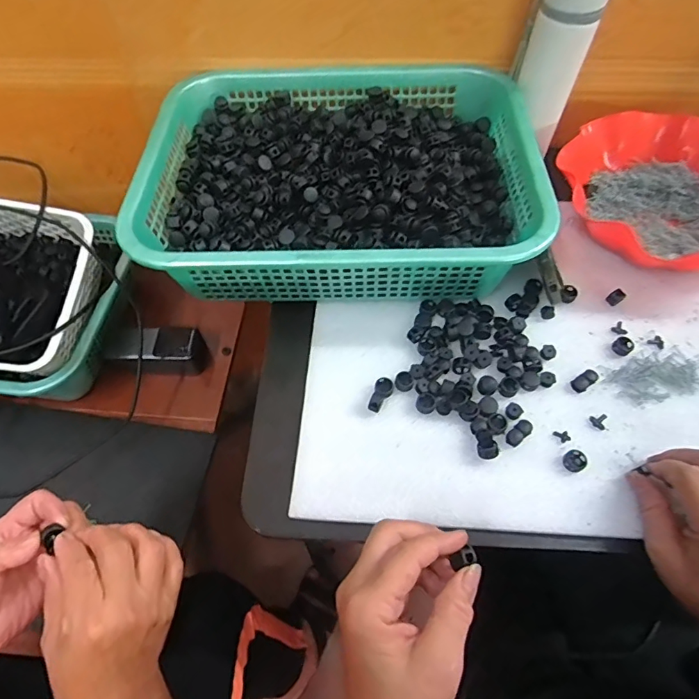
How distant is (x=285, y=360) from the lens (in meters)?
0.455

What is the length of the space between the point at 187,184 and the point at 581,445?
1.506 feet

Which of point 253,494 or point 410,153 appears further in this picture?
point 410,153

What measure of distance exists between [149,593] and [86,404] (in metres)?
0.410

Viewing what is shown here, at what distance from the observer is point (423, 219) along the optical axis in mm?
457

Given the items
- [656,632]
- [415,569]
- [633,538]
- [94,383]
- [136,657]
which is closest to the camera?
[415,569]

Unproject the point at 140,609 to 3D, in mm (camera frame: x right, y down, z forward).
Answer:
(-148, 184, 335)

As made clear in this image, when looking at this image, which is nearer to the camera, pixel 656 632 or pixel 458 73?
pixel 656 632

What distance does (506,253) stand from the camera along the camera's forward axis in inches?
15.31

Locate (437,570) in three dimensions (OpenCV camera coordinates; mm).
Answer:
(57, 145, 309)

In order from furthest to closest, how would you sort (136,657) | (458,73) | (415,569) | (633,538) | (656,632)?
(458,73) → (656,632) → (633,538) → (136,657) → (415,569)

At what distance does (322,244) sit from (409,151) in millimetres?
142

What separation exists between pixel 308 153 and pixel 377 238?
147mm

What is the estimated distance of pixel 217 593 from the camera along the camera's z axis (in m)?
0.623

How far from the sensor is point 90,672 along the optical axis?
1.008 feet

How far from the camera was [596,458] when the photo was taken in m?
0.400

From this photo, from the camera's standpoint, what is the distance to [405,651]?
256 millimetres

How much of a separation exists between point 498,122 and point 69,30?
0.492 m

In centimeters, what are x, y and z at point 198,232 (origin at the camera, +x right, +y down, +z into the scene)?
(-14.9, -11.5, 46.5)

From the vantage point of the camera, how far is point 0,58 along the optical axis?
0.568 m

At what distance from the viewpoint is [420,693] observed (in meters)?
0.246

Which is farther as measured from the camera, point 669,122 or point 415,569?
point 669,122

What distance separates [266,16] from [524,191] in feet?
1.116
